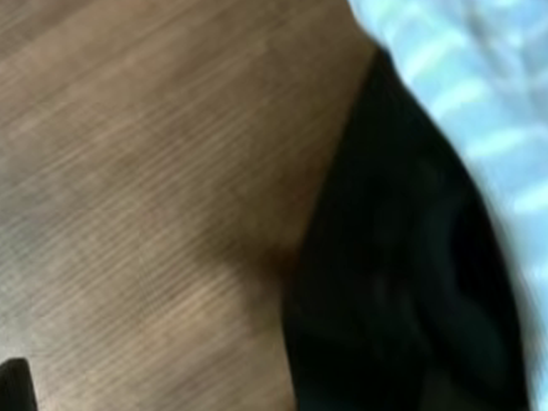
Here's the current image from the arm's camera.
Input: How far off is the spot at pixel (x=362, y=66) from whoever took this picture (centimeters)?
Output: 14.6 cm
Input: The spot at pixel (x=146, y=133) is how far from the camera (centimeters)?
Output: 14.1 cm
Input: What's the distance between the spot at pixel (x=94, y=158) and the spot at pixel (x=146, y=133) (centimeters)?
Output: 1.5 cm
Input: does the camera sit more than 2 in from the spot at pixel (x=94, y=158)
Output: Yes
